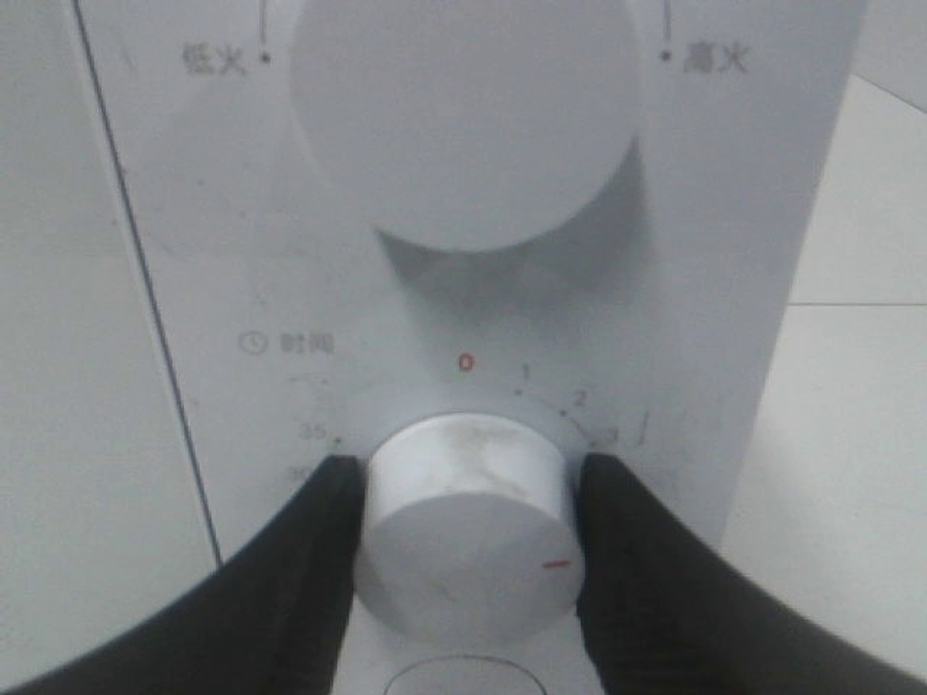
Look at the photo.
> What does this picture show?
A close-up of a pale appliance control panel with two round knobs, the lower one sitting between two dark gripper fingers.
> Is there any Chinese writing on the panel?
Yes, there is.
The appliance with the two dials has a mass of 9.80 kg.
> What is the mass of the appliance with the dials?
9.80 kg
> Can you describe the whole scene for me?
A whitish appliance panel fills the middle of the view, with a large round dial at the top and a smaller one with a red mark below it. Grey Chinese labels and numbers are printed around the dials, and two dark gripper fingers reach in from the bottom on either side of the lower one. Plain pale surfaces lie to the left and right.
> Sideways move to line up with the stiff timer knob near (459,529), please. Answer in centimeters.
left by 0.1
